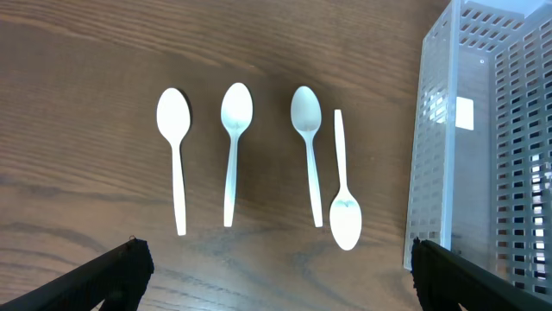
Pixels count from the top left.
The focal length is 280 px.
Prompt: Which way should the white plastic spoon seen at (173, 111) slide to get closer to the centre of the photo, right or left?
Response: right

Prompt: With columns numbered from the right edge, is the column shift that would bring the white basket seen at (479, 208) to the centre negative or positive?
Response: positive

